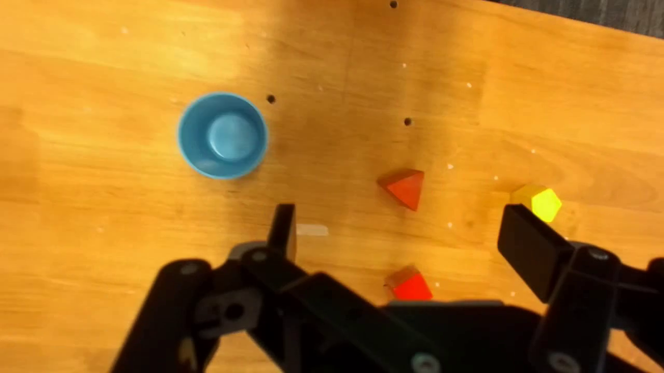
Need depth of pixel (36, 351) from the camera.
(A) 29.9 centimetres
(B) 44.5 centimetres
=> (B) 44.5 centimetres
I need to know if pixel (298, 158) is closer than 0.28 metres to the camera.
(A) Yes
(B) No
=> (B) No
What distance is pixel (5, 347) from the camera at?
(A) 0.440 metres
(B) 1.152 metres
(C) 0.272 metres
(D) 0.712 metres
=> (A) 0.440 metres
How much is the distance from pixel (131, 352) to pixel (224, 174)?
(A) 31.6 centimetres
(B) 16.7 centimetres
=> (A) 31.6 centimetres
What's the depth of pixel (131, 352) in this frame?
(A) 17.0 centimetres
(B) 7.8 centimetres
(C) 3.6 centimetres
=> (B) 7.8 centimetres
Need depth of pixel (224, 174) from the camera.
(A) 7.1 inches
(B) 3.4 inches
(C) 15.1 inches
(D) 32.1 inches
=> (C) 15.1 inches
